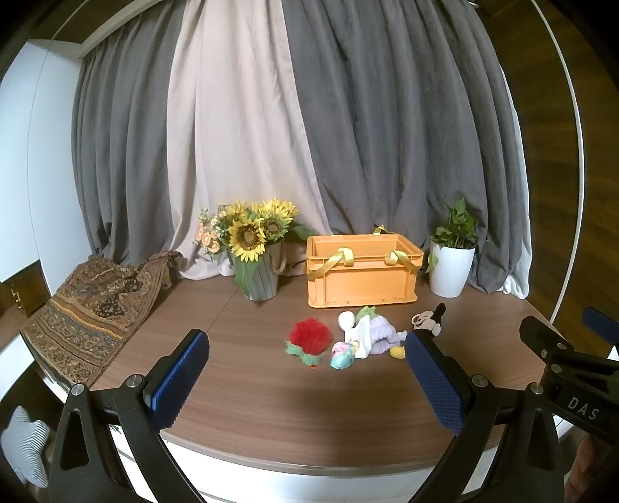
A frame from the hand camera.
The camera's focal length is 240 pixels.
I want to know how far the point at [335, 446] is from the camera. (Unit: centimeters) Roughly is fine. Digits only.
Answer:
26
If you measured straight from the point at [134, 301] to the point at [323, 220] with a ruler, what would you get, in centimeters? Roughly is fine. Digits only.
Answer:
67
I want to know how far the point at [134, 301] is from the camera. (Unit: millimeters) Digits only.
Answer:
598
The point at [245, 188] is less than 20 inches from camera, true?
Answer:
nope
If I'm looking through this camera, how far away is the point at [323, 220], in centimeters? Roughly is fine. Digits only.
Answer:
76
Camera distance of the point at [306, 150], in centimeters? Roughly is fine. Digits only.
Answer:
69
